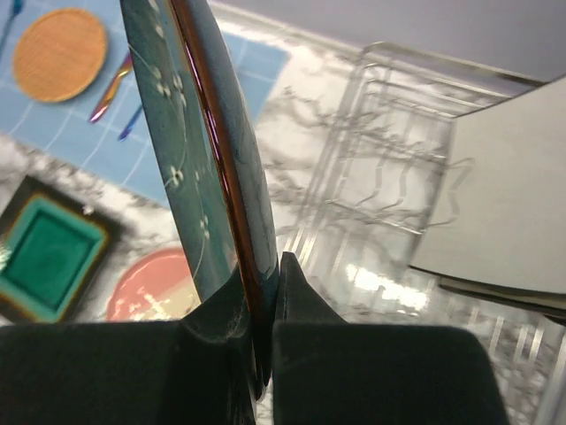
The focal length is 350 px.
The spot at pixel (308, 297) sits 3.7 inches from the camera.
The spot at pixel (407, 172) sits 19.3 inches from the camera.
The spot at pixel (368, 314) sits 18.3 inches from the camera.
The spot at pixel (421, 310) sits 17.9 inches from the camera.
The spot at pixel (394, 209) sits 19.0 inches from the camera.
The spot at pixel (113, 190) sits 21.9 inches from the camera.
